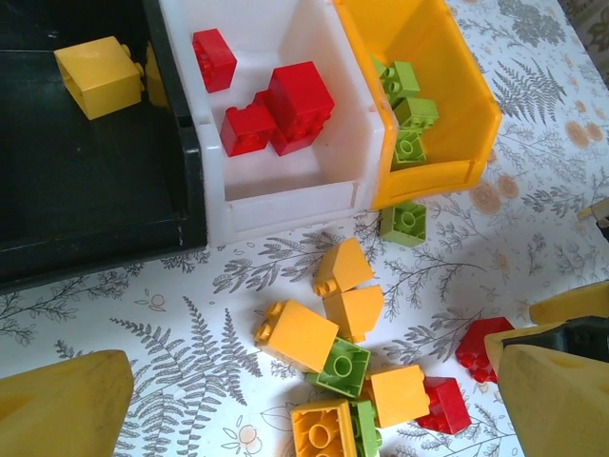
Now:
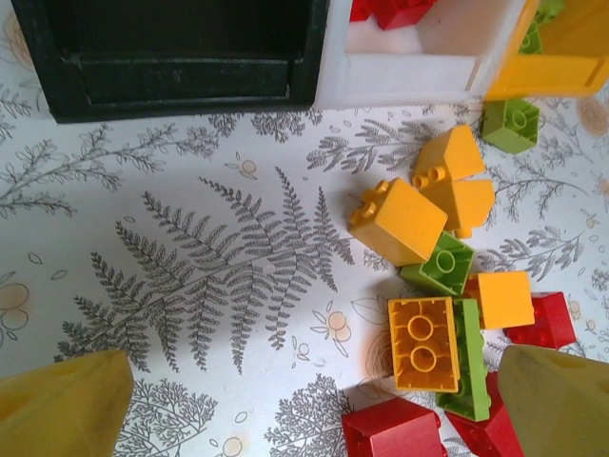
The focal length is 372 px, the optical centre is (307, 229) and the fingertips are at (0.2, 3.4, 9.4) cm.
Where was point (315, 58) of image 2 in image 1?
[199, 215]
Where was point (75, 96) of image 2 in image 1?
out of view
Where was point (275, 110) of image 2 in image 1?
[174, 253]
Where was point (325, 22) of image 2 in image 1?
[203, 187]
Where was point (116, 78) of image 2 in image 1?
[19, 259]
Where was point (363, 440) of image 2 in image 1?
out of view
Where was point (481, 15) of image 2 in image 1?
[353, 147]
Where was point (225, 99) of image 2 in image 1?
[124, 257]
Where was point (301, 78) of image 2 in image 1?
[190, 230]
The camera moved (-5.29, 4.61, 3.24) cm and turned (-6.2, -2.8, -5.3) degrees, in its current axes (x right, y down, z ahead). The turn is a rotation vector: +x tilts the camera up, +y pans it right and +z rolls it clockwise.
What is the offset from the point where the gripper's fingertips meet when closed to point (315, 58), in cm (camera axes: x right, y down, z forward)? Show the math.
Match in image 1: (199, 215)
Lens distortion: small
Without the rotation = (199, 215) rotated by (6.2, 2.8, 5.3) degrees = (221, 166)
Disparity in y = 166 - 58 = 108 px
Pixels from centre = 166 - 229 = -63 px
Depth = (focal length · move down - pixels from centre · move ahead) / disparity = (372 · 4.61 - (-63) · 3.24) / 108 = (1714.92 - (-204.12)) / 108 = 1919.04 / 108 = 17.8 cm
Right of the camera = (x - centre x) · depth / focal length = (315 - 307) · 17.8 / 372 = 0.4 cm
Down from the camera = (y - centre y) · depth / focal length = (58 - 229) · 17.8 / 372 = -8.2 cm
From the fingertips = (right, down, depth) - fingertips = (0.4, -8.2, 17.8) - (0.2, 3.4, 9.4) = (0.2, -11.6, 8.4) cm
Between the fingers? no
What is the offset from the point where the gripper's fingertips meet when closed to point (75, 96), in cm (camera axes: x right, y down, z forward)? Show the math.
Match in image 1: out of view, so can't triangulate
Estimated depth ≈ 15.3 cm
Right of the camera ≈ -9.7 cm
Down from the camera ≈ -5.5 cm
From the fingertips = (right, down, depth) - fingertips = (-9.7, -5.5, 15.3) - (0.2, 3.4, 9.4) = (-9.9, -8.9, 5.9) cm
Between the fingers? no
